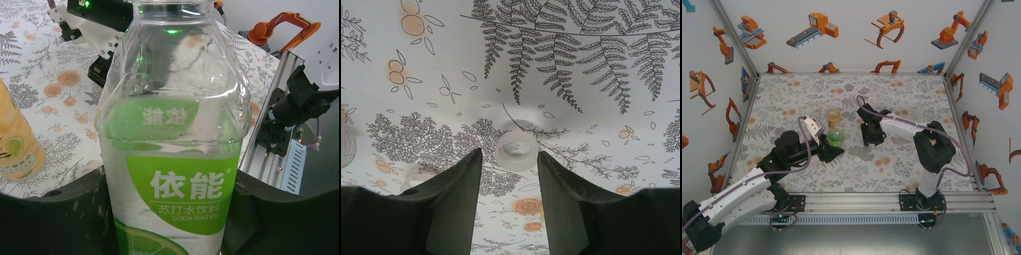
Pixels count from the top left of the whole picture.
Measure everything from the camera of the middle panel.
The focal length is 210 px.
1. What distance is the white cap located at x=516, y=150 from the camera at? (Unit: cm) No need to be exact. Say it as you would aloud.
Sixteen centimetres.
2. Does the direction the gripper faces take it within 2.4 centimetres of the white cap located at x=516, y=150? Answer yes or no.
Yes.
